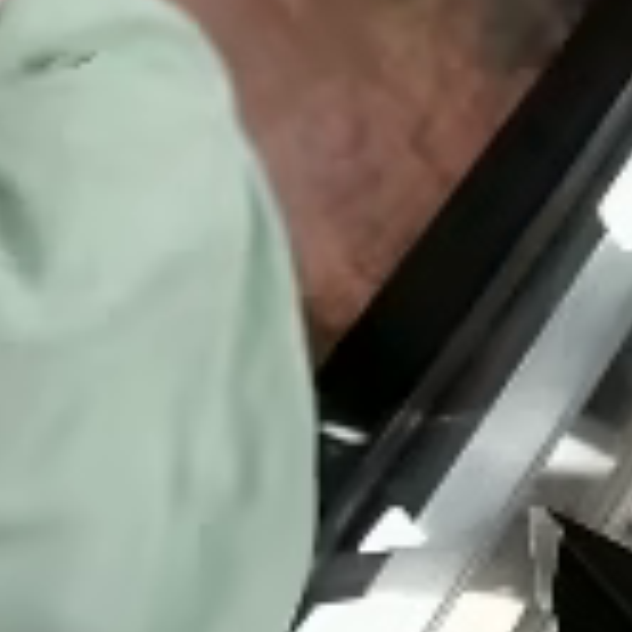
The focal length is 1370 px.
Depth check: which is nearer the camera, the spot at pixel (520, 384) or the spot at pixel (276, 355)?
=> The spot at pixel (276, 355).
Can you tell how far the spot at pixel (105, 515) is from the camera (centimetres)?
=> 45.7 centimetres.
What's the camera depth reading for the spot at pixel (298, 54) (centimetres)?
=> 53.3 centimetres.
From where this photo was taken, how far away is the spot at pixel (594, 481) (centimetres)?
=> 63.8 centimetres.
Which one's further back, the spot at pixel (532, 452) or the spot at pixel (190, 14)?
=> The spot at pixel (532, 452).
